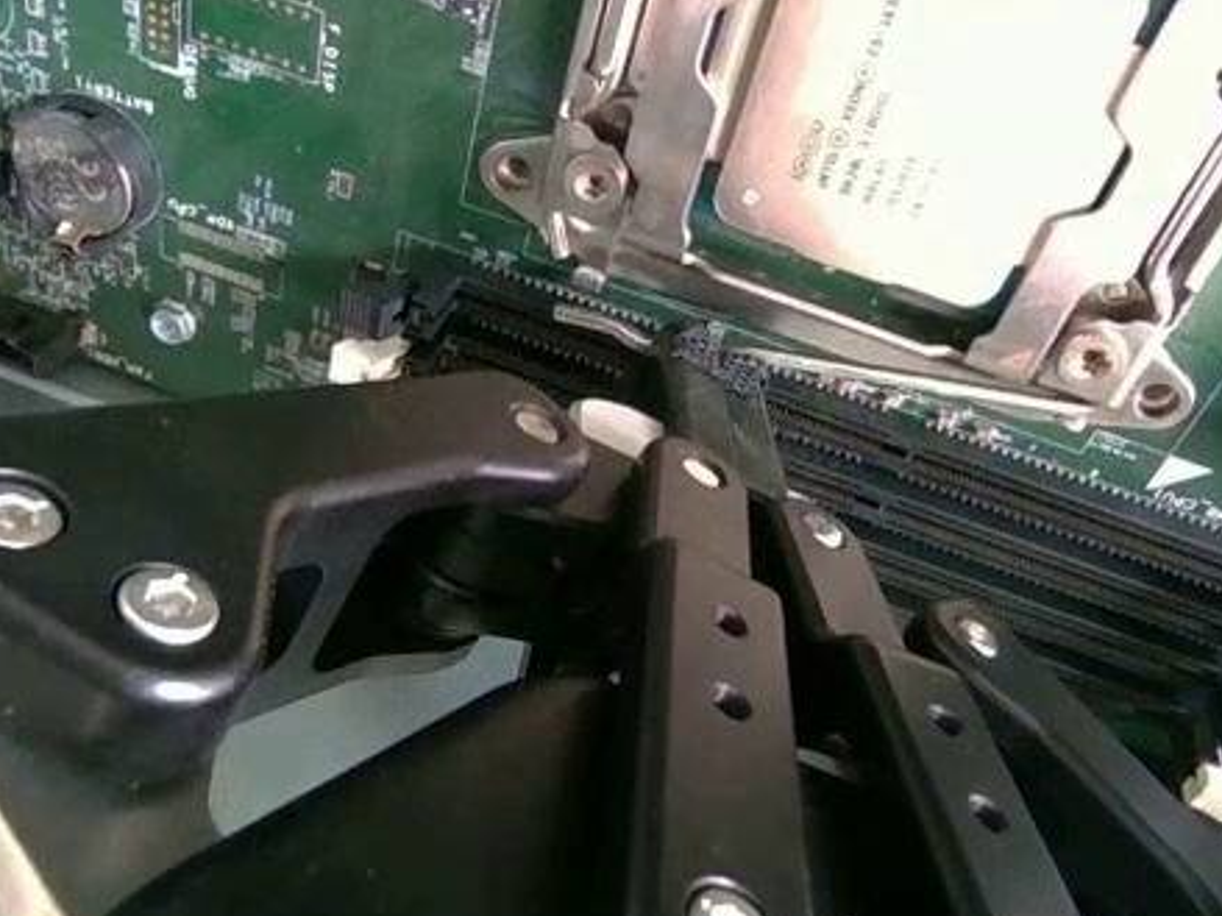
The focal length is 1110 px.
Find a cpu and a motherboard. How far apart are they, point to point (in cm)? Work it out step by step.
Cpu: at (947, 79), depth ≈ 12.6 cm
Motherboard: at (282, 109), depth ≈ 15.9 cm
Difference in the image plane ≈ 8.6 cm
Depth difference = 15.9 − 12.6 = 3.3 cm
Total distance = √(difference in the image plane² + depth difference²) = √(8.6² + 3.3²) = 9.2 cm
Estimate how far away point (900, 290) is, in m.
0.147
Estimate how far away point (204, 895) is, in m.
0.060
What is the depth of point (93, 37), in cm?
16.0
